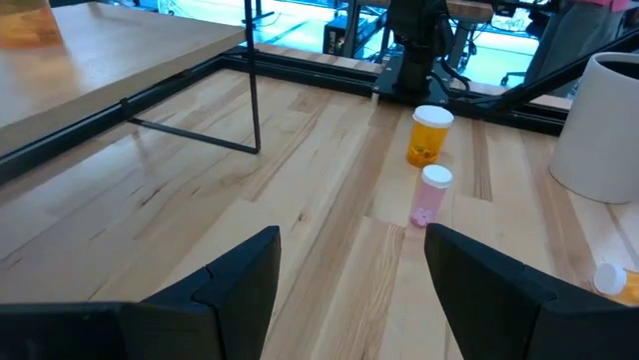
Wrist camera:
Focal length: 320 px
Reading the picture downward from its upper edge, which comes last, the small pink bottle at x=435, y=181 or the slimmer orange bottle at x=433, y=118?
the small pink bottle
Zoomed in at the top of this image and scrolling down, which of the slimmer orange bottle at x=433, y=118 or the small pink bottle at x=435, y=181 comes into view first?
the slimmer orange bottle
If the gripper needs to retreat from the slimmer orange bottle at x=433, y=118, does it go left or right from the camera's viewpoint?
left
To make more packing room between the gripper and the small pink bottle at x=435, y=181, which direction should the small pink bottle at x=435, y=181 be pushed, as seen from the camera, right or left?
right
